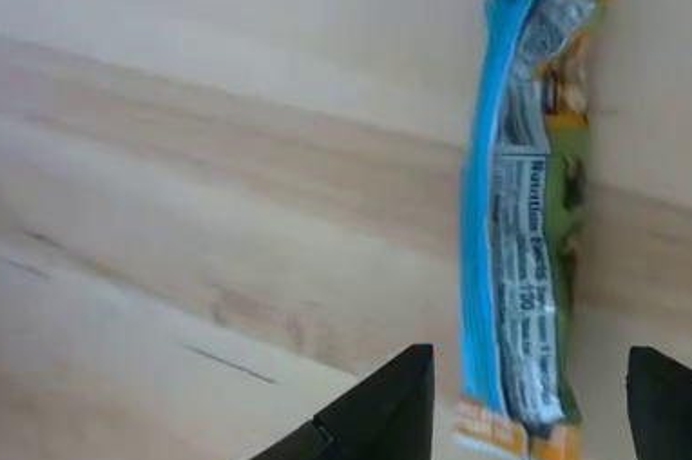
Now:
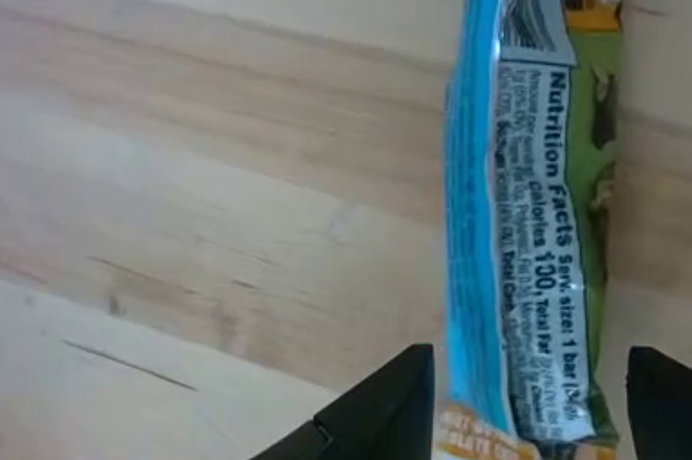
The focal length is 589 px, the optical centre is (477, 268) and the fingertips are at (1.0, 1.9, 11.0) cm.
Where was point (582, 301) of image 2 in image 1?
[553, 319]
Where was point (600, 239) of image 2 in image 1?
[568, 276]
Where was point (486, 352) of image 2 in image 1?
[486, 355]
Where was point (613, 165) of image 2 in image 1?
[580, 223]
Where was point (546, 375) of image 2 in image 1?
[528, 372]
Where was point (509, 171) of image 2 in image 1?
[502, 228]
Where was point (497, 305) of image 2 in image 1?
[493, 320]
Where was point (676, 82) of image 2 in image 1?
[630, 160]
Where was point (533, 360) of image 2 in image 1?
[519, 361]
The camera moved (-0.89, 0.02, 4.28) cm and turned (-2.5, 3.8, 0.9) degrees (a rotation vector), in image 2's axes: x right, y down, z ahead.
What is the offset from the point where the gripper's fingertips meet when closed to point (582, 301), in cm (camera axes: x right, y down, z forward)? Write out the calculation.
Same point in image 1: (553, 319)
Lens distortion: small
Corrected for the turn = (553, 319) rotated by (2.5, -3.8, -0.9) degrees = (514, 292)
Parallax in x = 514 - 582 = -68 px
Pixels from centre = 514 - 477 = 37 px
Depth = (focal length × move right - pixels from centre × move ahead) / parallax = (589 × (-0.89) - 37 × 4.28) / (-68) = (-524.21 - 158.36) / (-68) = -682.57 / (-68) = 10.0 cm
Right of the camera = (x - centre x) × depth / focal length = (582 - 477) × 10.0 / 589 = 1.8 cm
Down from the camera = (y - centre y) × depth / focal length = (301 - 268) × 10.0 / 589 = 0.6 cm
From the fingertips = (right, down, depth) - fingertips = (1.8, 0.6, 10.0) - (1.0, 1.9, 11.0) = (0.8, -1.3, -1.0) cm
If I closed now, would that point be between the fingertips? maybe
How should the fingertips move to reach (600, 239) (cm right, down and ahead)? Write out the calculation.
Same point in image 1: (568, 276)
Lens distortion: small
Corrected for the turn = (568, 276) rotated by (2.5, -3.8, -0.9) degrees = (528, 249)
Parallax in x = 528 - 600 = -72 px
Pixels from centre = 528 - 477 = 51 px
Depth = (focal length × move right - pixels from centre × move ahead) / parallax = (589 × (-0.89) - 51 × 4.28) / (-72) = (-524.21 - 218.28) / (-72) = -742.49 / (-72) = 10.3 cm
Right of the camera = (x - centre x) × depth / focal length = (600 - 477) × 10.3 / 589 = 2.2 cm
Down from the camera = (y - centre y) × depth / focal length = (239 - 268) × 10.3 / 589 = -0.5 cm
From the fingertips = (right, down, depth) - fingertips = (2.2, -0.5, 10.3) - (1.0, 1.9, 11.0) = (1.2, -2.4, -0.7) cm
If I closed now, would that point be between the fingertips? no
